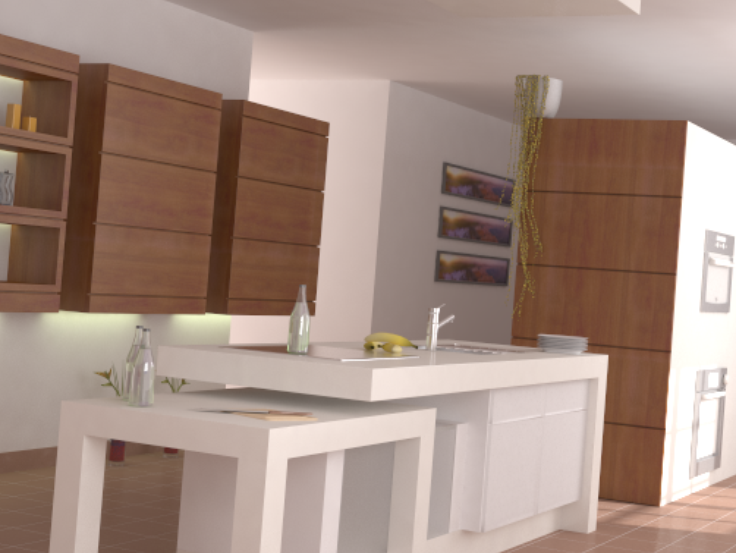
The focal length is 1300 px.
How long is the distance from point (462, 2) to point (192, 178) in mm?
1863

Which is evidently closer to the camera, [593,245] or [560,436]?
[560,436]

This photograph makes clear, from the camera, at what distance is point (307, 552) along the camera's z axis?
13.4 feet

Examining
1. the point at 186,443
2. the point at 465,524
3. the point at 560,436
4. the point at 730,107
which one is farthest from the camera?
the point at 730,107

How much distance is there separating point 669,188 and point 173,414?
11.9 ft

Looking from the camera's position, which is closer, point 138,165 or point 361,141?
point 138,165

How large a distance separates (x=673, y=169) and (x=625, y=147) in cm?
29

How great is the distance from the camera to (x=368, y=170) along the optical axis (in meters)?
9.52

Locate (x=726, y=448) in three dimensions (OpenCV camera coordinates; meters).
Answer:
(2.17, 1.04, 7.74)

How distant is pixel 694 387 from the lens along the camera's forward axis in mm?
7030

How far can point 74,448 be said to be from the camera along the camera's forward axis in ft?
12.9

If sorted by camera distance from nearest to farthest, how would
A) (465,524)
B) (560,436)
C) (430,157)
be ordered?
(465,524)
(560,436)
(430,157)

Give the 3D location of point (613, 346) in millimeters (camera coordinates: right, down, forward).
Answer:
(1292, 371, 6766)

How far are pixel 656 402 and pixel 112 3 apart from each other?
350cm

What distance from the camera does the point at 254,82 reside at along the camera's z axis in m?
10.0

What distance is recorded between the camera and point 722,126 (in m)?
10.4

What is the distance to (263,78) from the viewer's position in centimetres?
994

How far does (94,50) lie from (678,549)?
381cm

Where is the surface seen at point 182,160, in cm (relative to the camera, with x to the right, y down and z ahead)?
(-96, -60, 690)

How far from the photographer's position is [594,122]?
684cm

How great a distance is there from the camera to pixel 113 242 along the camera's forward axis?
6.48 meters

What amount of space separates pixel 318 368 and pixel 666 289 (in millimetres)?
3044
